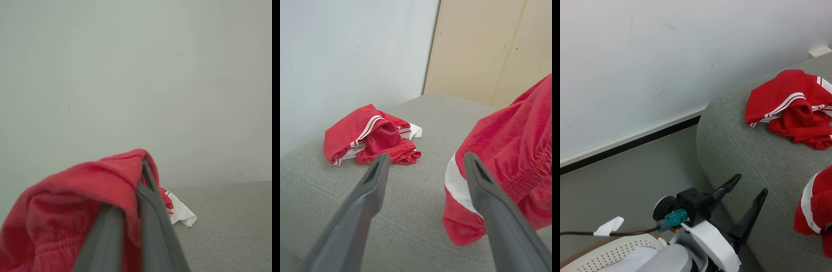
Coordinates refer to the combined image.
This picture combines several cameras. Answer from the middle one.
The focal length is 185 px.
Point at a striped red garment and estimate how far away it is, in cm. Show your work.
Position in the image: (369, 136)
Edge pixels: (325, 136), (409, 134)
Size in the image = sqrt((409 - 325)^2 + (136 - 134)^2) = 84 px
Actual size: about 19.5 cm
Distance = focal length * actual size / size in the image = 185 * 19.5 / 84 = 42.9 cm
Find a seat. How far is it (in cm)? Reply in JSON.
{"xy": [414, 211], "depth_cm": 33.3}
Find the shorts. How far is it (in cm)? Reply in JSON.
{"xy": [520, 151], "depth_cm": 17.2}
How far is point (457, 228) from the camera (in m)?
0.229
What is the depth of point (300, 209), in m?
0.359
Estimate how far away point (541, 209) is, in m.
0.190
